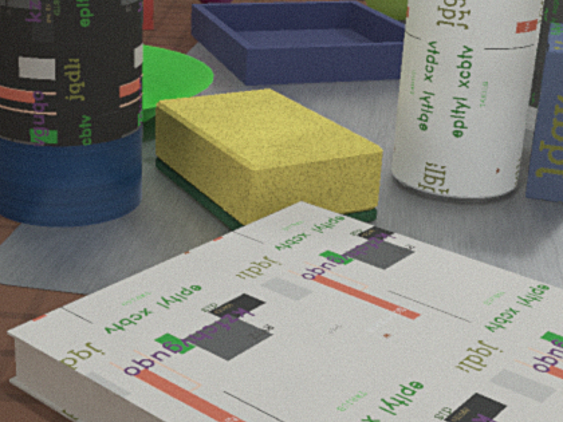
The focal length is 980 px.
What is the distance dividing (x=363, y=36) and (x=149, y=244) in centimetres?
46.3

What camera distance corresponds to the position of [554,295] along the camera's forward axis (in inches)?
14.69

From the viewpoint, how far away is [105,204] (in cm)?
45.7

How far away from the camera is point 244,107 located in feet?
1.686

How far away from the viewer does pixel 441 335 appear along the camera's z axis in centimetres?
34.0

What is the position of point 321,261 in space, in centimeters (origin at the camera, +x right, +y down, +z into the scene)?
(1.5, 2.0, 38.8)

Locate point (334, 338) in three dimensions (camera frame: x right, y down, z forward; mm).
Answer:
(18, 43, 333)

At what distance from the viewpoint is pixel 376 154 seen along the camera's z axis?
46.4 centimetres

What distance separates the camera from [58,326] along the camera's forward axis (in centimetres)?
32.9

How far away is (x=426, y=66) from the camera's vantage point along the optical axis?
0.488 m

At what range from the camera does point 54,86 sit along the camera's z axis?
42.6 cm

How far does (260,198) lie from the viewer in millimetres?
440

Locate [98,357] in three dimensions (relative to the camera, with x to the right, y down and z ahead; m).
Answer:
(-0.059, 0.047, 0.313)

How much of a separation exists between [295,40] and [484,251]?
0.412 meters

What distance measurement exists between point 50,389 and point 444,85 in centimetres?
25.7
